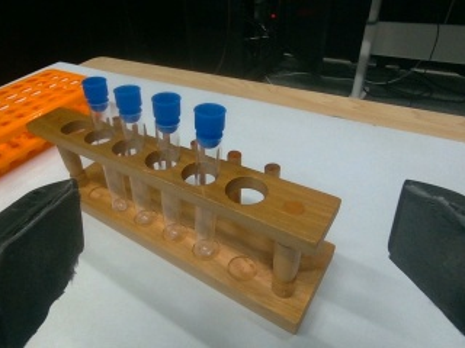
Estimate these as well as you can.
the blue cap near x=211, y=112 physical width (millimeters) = 15
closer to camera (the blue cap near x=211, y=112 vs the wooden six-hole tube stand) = blue cap
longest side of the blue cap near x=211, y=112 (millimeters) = 22
